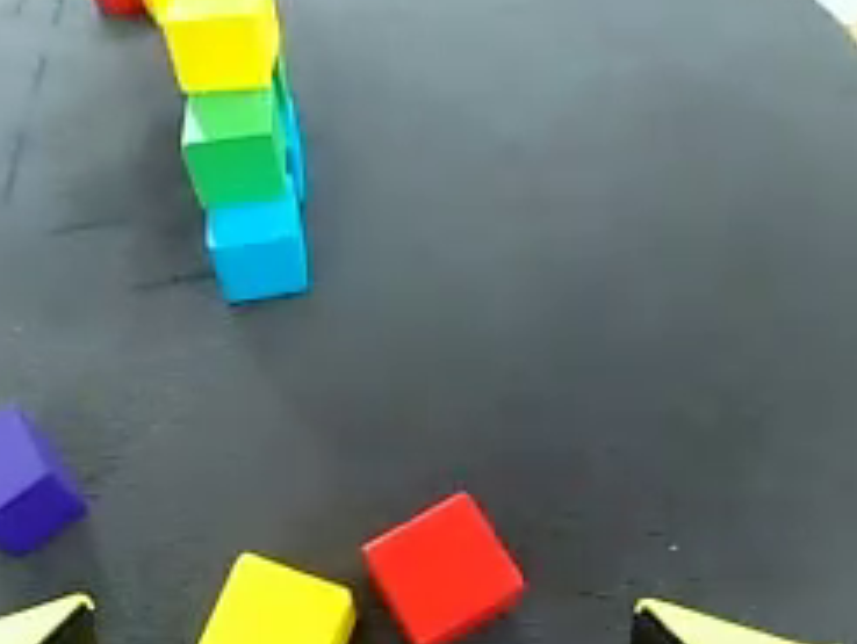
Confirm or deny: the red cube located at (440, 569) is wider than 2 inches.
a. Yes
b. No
b
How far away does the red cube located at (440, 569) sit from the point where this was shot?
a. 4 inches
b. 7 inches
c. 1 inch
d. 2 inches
b
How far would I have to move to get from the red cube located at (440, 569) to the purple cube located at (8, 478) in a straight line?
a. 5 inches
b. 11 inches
a
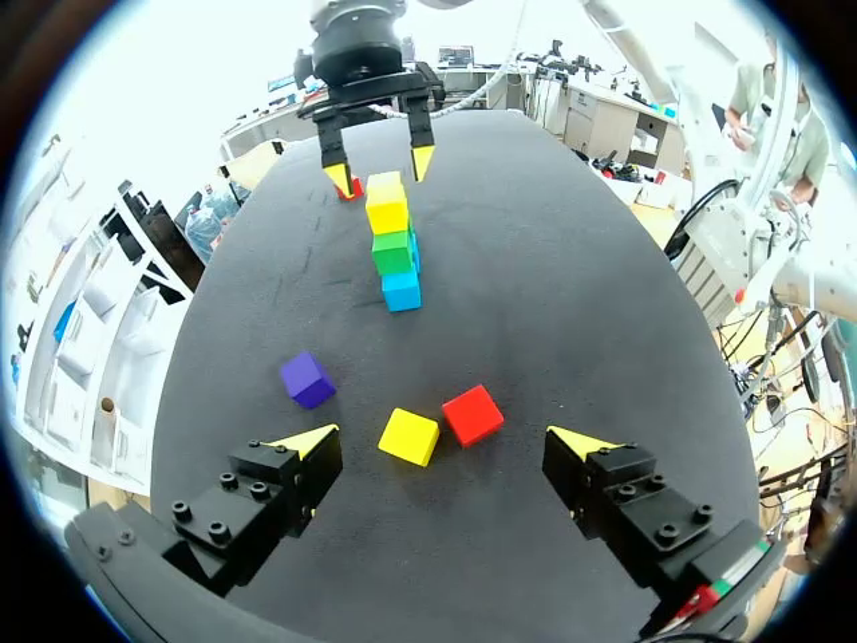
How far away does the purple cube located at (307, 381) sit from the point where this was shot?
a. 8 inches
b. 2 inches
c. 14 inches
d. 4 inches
a
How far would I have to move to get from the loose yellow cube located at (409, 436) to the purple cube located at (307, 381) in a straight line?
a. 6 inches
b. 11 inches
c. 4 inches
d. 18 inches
c
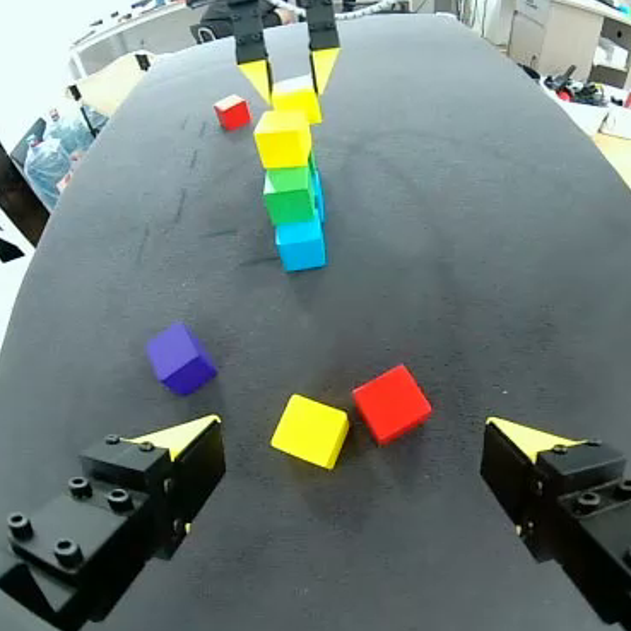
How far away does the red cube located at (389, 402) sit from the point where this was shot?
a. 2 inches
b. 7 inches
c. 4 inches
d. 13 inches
b
